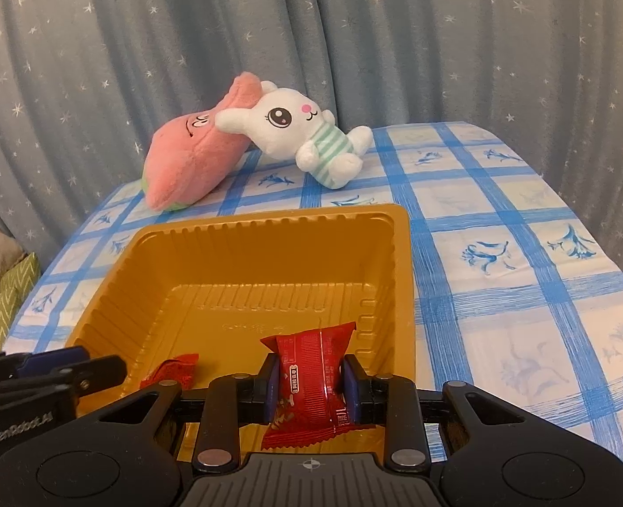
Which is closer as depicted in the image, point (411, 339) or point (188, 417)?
point (188, 417)

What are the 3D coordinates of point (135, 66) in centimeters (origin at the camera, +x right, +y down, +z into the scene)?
(-37.2, -41.1, 55.4)

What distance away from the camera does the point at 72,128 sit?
0.62 m

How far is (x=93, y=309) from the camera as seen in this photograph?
0.25m

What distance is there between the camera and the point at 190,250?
1.027ft

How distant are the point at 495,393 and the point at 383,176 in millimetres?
324

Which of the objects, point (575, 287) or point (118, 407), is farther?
point (575, 287)

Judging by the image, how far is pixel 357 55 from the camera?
1.765 feet

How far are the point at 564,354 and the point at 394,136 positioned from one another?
45.5cm

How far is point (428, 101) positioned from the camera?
0.61 metres

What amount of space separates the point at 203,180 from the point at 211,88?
342 millimetres

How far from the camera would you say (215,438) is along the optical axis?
0.196ft

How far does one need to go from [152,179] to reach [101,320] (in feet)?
0.76

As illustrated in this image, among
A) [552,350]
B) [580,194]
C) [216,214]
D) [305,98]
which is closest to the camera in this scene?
[552,350]

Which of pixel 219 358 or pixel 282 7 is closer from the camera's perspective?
pixel 219 358

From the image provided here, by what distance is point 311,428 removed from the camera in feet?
0.38

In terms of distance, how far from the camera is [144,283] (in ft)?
1.01

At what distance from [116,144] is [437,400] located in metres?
0.82

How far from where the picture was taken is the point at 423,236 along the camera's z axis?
0.33 metres

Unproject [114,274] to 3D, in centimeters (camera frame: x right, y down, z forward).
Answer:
(-19.0, 1.6, 27.7)

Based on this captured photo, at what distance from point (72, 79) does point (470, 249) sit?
0.85 meters

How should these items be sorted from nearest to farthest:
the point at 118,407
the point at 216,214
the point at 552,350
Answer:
the point at 118,407, the point at 552,350, the point at 216,214

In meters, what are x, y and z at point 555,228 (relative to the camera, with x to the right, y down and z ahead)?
(0.271, -0.034, 0.295)
